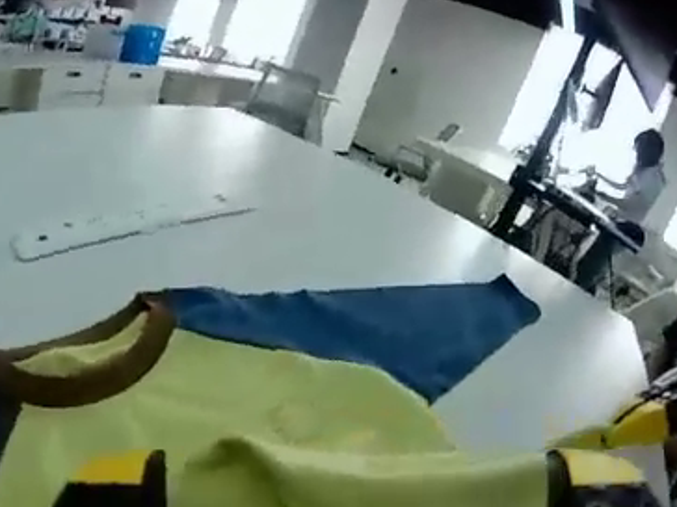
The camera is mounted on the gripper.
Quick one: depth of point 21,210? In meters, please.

0.311 meters

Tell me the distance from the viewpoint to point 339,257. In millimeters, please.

443 millimeters

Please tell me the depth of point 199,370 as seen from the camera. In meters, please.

0.227 meters

